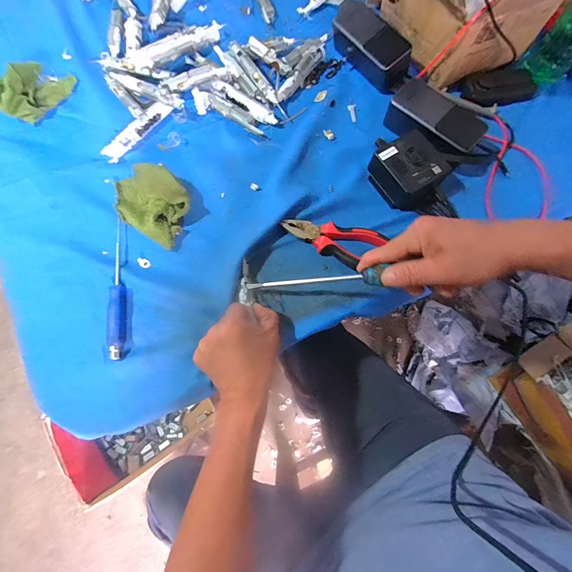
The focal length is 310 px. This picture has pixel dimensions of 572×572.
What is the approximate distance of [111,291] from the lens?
15.25 inches

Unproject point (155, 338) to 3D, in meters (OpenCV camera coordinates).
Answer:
(-0.164, 0.065, 0.384)

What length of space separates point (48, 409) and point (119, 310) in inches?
5.36

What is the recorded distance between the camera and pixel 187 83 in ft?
1.527

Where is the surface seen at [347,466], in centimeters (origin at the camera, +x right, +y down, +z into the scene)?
(9.0, 26.8, 45.4)

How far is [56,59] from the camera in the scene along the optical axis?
50.6 centimetres

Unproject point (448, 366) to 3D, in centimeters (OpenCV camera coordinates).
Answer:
(50.9, 25.2, 95.9)

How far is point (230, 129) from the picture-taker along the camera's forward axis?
46.4 cm

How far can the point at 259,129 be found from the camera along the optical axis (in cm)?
45.9

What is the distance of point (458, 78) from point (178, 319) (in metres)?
0.544

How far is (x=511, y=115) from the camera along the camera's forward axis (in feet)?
1.555

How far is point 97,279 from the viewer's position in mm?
405

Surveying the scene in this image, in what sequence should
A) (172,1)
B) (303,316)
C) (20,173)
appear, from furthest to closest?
(172,1) → (20,173) → (303,316)

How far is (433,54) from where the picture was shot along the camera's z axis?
45.7cm

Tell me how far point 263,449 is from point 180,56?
958mm

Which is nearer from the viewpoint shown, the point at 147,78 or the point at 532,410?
the point at 147,78

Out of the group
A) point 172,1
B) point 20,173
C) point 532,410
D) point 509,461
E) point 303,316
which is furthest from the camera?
point 509,461

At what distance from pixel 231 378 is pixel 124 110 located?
0.446 metres

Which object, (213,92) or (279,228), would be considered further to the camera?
(213,92)

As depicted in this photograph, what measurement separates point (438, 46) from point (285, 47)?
23.1cm

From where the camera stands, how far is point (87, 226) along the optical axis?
1.384 feet

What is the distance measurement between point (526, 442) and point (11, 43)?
4.898ft

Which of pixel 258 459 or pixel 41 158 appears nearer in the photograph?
pixel 41 158
